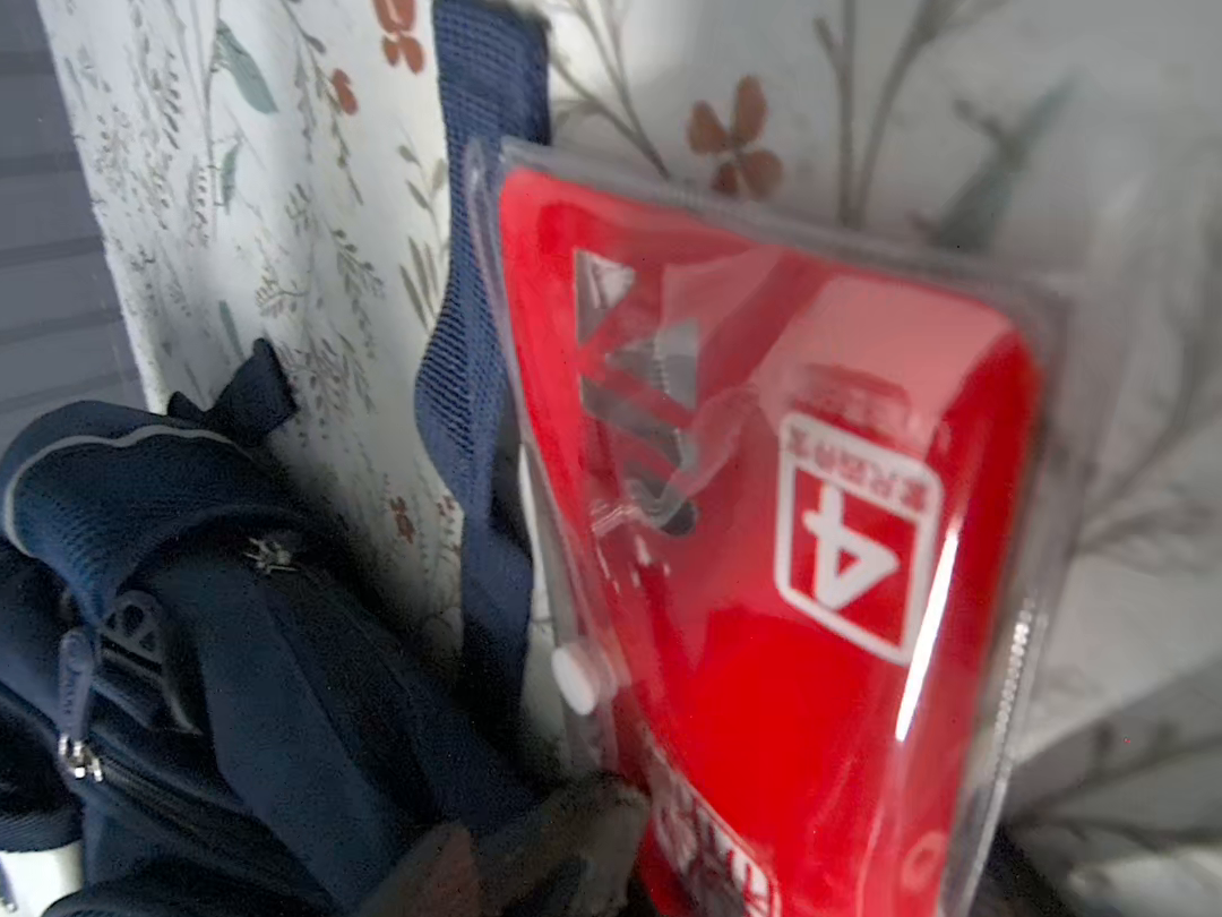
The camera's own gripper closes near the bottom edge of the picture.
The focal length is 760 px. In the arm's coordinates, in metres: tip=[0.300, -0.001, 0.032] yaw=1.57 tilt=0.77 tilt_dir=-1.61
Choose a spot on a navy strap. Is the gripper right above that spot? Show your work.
Navy strap: at (491, 44)
Going straight down, the gripper lands at: (772, 809)
Offset right in the image ≈ -0.062 m
Offset up in the image ≈ 0.086 m
Image right, in the arm's axes = (cos(yaw), sin(yaw)) = (cos(1.57), sin(1.57)) = (0.001, 1.000)
Image up, in the arm's axes = (-sin(yaw), cos(yaw)) = (-1.000, 0.001)
Move = offset right × image right + offset up × image up = -0.062 × (0.001, 1.000) + 0.086 × (-1.000, 0.001) = (-0.086, -0.062) m
Target = tip + move = (0.300, -0.001) + (-0.086, -0.062) = (0.214, -0.063) m
Length of the move = √((-0.086)² + (-0.062)²) = 0.106 m
Lined up (within 0.02 m)? 0.106 ≥ 0.02, so no
